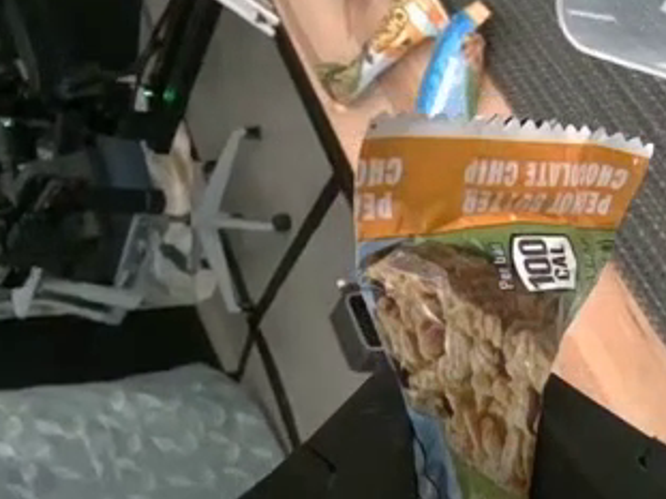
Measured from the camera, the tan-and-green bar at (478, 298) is 0.08 meters away.
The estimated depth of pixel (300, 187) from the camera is 2.31 meters.
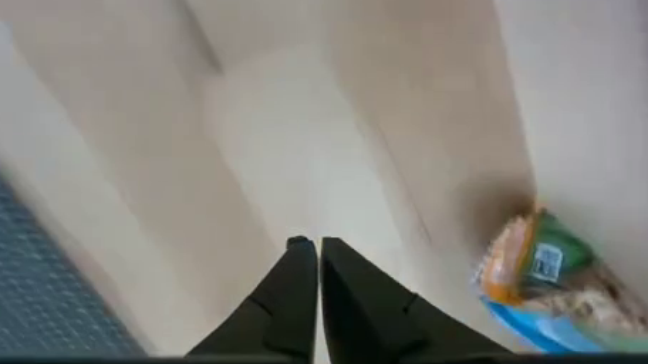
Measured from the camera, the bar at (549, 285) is 0.14 meters away.
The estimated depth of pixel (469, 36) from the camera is 0.13 meters.
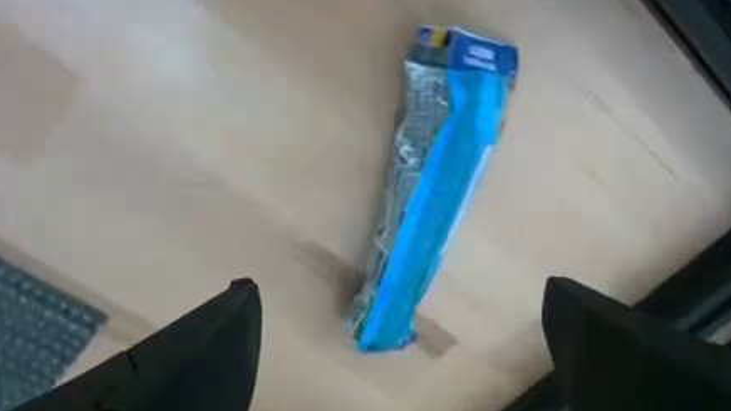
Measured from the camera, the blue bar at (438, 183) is 0.18 meters away.
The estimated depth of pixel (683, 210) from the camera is 0.22 meters.
